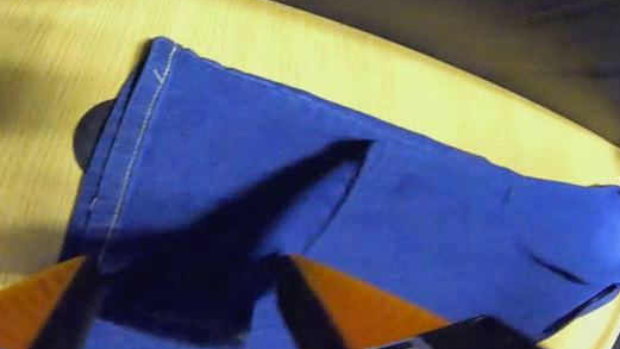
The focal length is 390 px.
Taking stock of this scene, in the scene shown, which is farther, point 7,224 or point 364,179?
point 364,179

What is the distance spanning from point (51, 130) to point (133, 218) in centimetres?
6.7

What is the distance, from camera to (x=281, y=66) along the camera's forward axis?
0.728ft

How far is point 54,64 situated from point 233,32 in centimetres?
10.9

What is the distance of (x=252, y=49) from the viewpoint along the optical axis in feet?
0.704

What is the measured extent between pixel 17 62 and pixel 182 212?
13.0 cm

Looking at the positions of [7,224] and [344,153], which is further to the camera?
[344,153]

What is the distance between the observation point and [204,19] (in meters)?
0.201

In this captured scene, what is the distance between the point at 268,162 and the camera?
0.208m

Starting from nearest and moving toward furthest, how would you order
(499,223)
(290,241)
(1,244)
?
(1,244) → (290,241) → (499,223)

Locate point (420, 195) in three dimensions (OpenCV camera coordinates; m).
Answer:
(0.078, 0.019, 0.259)

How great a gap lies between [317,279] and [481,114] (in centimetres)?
24.3

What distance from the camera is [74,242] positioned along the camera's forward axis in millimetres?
160

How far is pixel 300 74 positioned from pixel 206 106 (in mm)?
66

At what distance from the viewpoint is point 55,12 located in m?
0.159

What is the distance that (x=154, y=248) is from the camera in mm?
176

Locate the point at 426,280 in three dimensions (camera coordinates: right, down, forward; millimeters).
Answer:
(87, 88, 258)

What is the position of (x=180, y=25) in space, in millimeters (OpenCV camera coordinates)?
(-72, -97, 194)

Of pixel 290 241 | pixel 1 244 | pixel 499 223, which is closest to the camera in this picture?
pixel 1 244

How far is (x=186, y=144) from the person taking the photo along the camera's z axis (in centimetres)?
18.9

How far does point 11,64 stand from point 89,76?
0.155 feet

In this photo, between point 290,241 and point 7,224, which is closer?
point 7,224

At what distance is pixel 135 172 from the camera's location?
0.576ft
